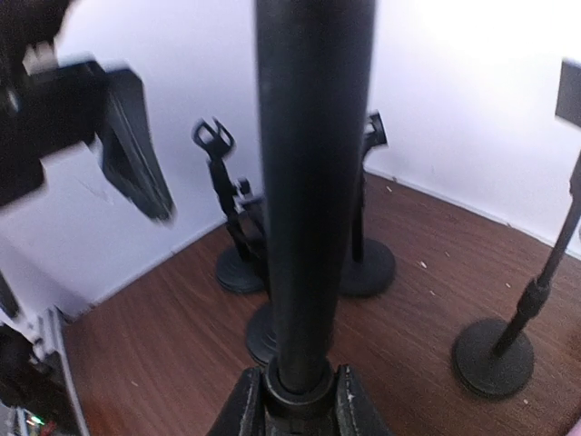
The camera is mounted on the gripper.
**The spot at 413,223: how much farther than the spot at 313,342? No need to be exact.**
46 cm.

**Tell me the distance from the viewpoint to the spot at 484,391. No need to be exact.**
25 cm.

**What's the z-distance of the spot at 475,21 from the camera? No need to be exact.**
36 cm.

**The spot at 417,214 is how far from the camera? No need to be exact.**
53 cm.

**What's the depth to the spot at 73,415? No need to be exact.**
29 cm.

